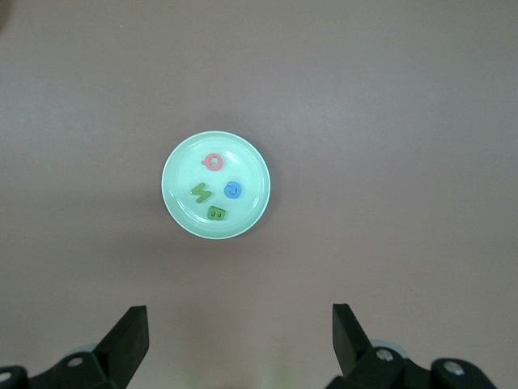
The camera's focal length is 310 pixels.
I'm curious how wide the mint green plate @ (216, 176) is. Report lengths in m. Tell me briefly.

The physical width of the mint green plate @ (216, 176) comes out to 0.196 meters.

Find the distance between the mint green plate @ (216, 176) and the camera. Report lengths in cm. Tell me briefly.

The depth of the mint green plate @ (216, 176) is 59.1 centimeters.

